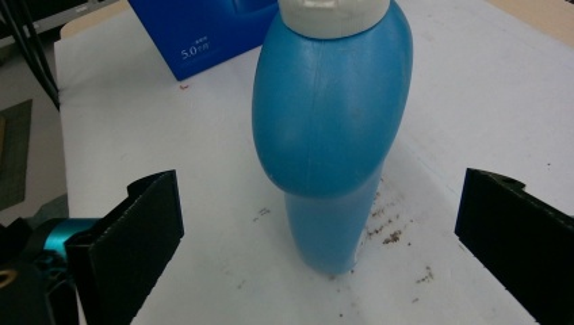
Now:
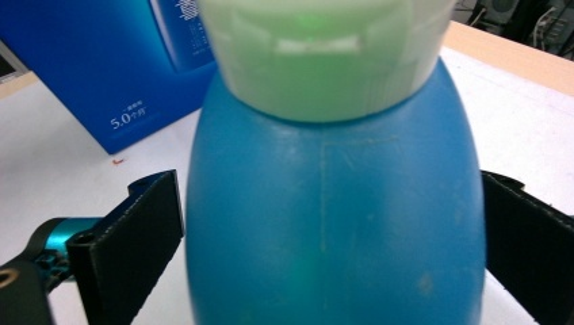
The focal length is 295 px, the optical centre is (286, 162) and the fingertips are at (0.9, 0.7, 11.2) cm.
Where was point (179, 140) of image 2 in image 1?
[233, 73]
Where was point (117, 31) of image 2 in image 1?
out of view
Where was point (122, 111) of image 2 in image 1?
[191, 44]
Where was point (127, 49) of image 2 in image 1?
out of view
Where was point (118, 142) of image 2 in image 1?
[185, 71]
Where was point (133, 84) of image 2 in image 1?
[202, 21]
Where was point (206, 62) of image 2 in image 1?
[263, 7]
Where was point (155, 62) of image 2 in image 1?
[220, 3]
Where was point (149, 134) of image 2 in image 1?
[210, 67]
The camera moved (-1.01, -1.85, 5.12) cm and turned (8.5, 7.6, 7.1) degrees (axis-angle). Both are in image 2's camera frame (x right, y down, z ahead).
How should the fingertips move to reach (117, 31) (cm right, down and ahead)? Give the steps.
Match in image 1: out of view, so can't triangulate
Depth ≈ 22.4 cm
Right of the camera ≈ -13.0 cm
Down from the camera ≈ -10.0 cm
Offset = (right, down, depth) - fingertips = (-13.0, -10.0, 22.4) - (0.9, 0.7, 11.2) = (-13.9, -10.7, 11.2) cm
Would closing now pinch that exact spot? no
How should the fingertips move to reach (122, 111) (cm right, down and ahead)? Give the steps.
Match in image 1: (191, 44)
Lens distortion: small
Corrected for the turn = (191, 44) rotated by (-8.5, -7.6, -7.1) degrees = (139, 102)
Parallax in x = 139 - 122 = 17 px
Pixels from centre = 139 - 286 = -147 px
Depth = (focal length · move right - pixels from centre · move ahead) / parallax = (295 · (-1.01) - (-147) · 5.12) / 17 = (-297.95 - (-752.64)) / 17 = 454.69 / 17 = 26.7 cm
Right of the camera = (x - centre x) · depth / focal length = (122 - 286) · 26.7 / 295 = -14.8 cm
Down from the camera = (y - centre y) · depth / focal length = (111 - 162) · 26.7 / 295 = -4.6 cm
Offset = (right, down, depth) - fingertips = (-14.8, -4.6, 26.7) - (0.9, 0.7, 11.2) = (-15.7, -5.3, 15.5) cm
Would closing now pinch that exact spot? no
